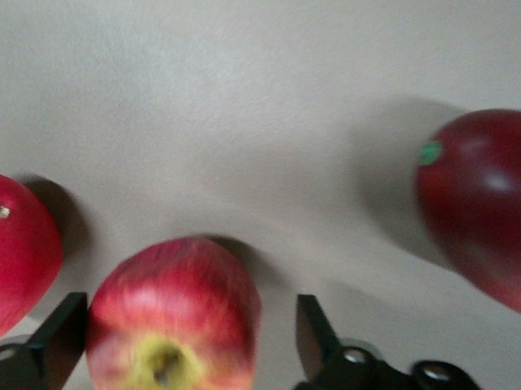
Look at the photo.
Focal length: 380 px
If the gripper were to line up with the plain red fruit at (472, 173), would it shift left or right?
Right

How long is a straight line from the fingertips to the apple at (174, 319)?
About 0.039m

